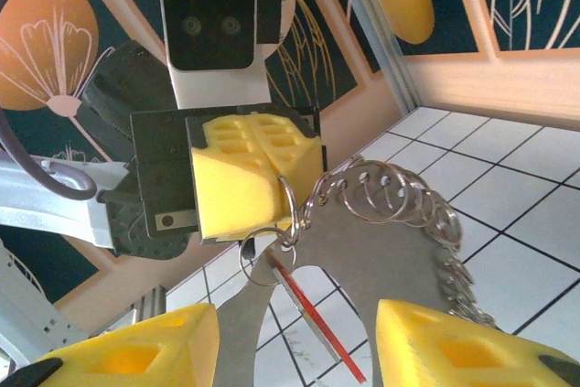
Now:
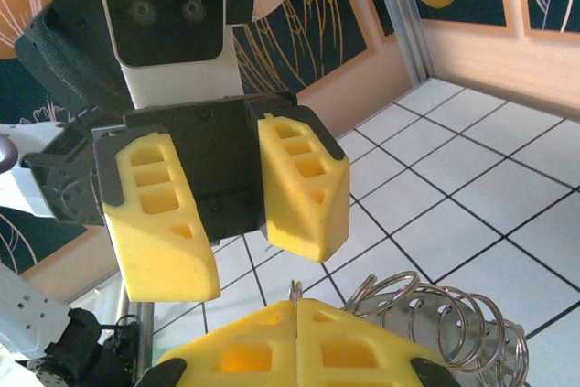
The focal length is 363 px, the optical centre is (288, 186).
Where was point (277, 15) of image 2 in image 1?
[273, 59]
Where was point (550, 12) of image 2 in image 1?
[513, 34]
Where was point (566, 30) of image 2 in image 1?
[530, 48]
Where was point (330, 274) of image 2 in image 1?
[339, 286]
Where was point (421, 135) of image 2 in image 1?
[415, 156]
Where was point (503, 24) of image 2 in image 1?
[476, 50]
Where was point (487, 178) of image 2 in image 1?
[479, 184]
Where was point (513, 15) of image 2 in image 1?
[483, 41]
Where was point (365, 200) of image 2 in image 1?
hidden
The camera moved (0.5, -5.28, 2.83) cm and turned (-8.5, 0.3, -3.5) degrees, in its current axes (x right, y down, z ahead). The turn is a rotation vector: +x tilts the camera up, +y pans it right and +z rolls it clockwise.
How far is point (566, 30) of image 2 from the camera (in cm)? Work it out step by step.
Match in image 1: (530, 48)
Lens distortion: small
Without the rotation = (530, 48) rotated by (8.5, -0.3, 3.5) degrees = (554, -1)
Parallax in y = -1 − 30 = -31 px
Pixels from centre = -1 − 186 = -187 px
Depth = (focal length × move down − pixels from centre × move ahead) ÷ parallax = (363 × (-5.28) − (-187) × 2.83) ÷ (-31) = (-1916.64 − (-529.21)) ÷ (-31) = -1387.43 ÷ (-31) = 44.8 cm
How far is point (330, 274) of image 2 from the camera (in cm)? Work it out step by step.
Match in image 1: (339, 286)
Lens distortion: small
Without the rotation = (339, 286) rotated by (8.5, -0.3, 3.5) degrees = (331, 233)
Parallax in y = 233 − 274 = -41 px
Pixels from centre = 233 − 186 = 47 px
Depth = (focal length × move down − pixels from centre × move ahead) ÷ parallax = (363 × (-5.28) − 47 × 2.83) ÷ (-41) = (-1916.64 − 133.01) ÷ (-41) = -2049.65 ÷ (-41) = 50.0 cm
